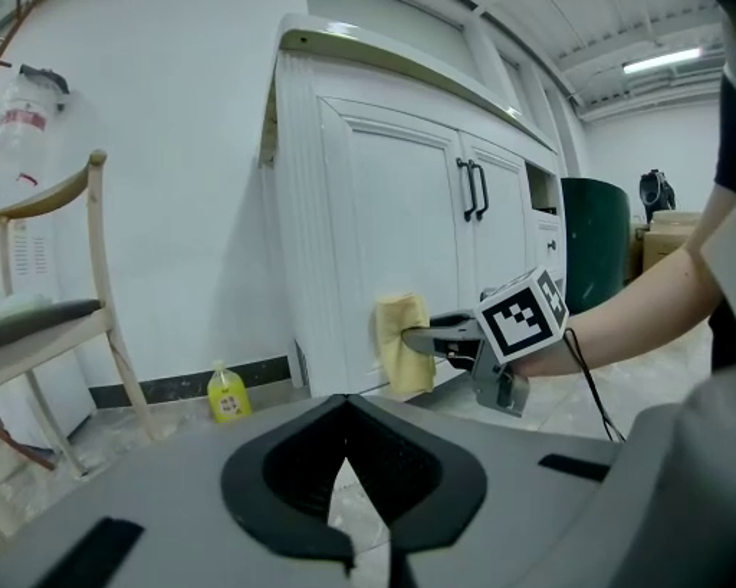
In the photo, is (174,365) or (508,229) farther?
(174,365)

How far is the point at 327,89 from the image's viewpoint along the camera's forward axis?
239 millimetres

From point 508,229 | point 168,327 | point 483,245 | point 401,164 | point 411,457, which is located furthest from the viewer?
point 168,327

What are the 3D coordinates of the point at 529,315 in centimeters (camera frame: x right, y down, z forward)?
(14.6, 2.0, 17.5)

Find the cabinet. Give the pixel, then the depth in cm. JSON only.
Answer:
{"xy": [378, 262], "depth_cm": 31.3}

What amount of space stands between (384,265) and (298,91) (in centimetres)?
28.1

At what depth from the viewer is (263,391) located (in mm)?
670

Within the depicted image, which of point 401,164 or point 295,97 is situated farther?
point 401,164

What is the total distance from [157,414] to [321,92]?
97.1cm

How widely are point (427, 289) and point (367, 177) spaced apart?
0.204m

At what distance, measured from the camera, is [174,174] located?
0.492 meters

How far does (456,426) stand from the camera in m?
0.076

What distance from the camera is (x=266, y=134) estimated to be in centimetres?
41.9

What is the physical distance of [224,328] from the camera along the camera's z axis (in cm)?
62.7

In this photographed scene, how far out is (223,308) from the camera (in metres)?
0.619

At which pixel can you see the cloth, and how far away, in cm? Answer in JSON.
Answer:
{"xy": [403, 345], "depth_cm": 31.6}

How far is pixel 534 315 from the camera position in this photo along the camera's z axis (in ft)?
0.568

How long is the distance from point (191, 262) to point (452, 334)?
74.1cm

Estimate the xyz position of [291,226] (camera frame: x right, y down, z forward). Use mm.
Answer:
(-95, -85, 253)
